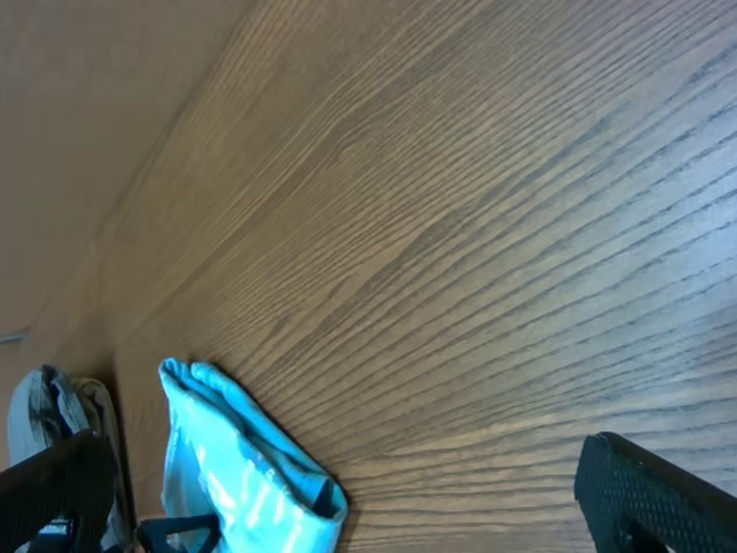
1. Does the fabric at x=243, y=475 sit on the left-hand side of the gripper in this picture? Format: JSON
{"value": true}
2. From the tips of the fingers, how far forward along the approach axis is the fabric at x=243, y=475? In centimeters, please. Format: JSON
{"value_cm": 22}
